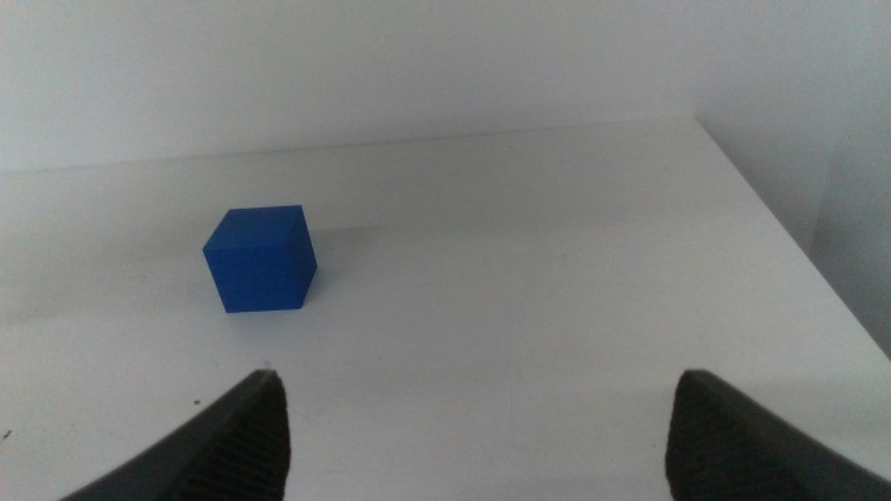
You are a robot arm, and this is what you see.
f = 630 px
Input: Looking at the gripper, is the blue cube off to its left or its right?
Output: Left.
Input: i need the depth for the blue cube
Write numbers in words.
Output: Thirty-nine centimetres.
